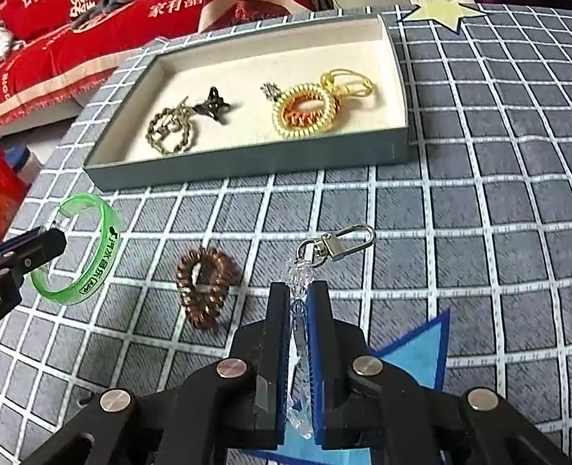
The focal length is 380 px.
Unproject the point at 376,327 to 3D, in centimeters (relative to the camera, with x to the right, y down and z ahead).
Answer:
(5.1, 5.5, 20.7)

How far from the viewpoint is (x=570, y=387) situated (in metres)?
0.151

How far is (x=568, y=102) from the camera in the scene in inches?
10.41

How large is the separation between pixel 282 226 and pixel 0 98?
1.786 metres

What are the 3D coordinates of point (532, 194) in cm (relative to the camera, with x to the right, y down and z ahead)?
(17.5, -2.3, 22.5)

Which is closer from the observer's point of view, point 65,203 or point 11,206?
point 65,203

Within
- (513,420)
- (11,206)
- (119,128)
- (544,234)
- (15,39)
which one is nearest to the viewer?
(513,420)

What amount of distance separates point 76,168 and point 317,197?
291 millimetres

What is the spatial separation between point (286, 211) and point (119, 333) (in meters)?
0.152

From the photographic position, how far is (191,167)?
0.299 meters

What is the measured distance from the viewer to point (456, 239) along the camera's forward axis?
22.5cm

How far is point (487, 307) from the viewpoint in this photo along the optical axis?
194 millimetres

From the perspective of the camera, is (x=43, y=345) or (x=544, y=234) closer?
(x=544, y=234)

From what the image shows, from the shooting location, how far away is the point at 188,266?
246mm

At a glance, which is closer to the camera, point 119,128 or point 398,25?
point 119,128

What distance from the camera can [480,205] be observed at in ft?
0.766

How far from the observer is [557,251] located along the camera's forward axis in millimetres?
197

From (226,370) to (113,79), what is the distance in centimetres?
55.4

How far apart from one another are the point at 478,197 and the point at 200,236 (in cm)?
20.4

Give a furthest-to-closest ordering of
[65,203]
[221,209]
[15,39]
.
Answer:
[15,39]
[221,209]
[65,203]

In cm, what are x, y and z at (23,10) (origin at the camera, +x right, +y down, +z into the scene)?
(-153.4, -123.0, 148.1)

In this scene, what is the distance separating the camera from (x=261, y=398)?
0.073m

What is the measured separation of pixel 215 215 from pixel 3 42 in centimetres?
221.4
